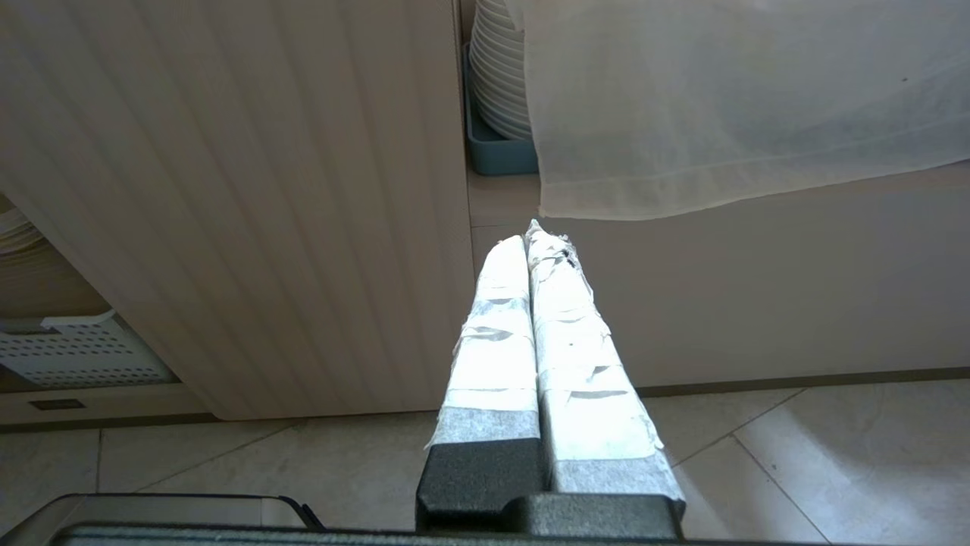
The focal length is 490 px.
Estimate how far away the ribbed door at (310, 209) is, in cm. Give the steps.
Physical span ≈ 39.7 cm
Edge pixels: (23, 209), (467, 209)
Apparent span = 467 − 23 = 444 px
Distance = focal length × physical span / apparent span = 490 × 39.7 / 444 = 43.8 cm
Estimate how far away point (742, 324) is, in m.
0.642
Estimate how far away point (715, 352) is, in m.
0.687
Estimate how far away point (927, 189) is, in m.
0.501
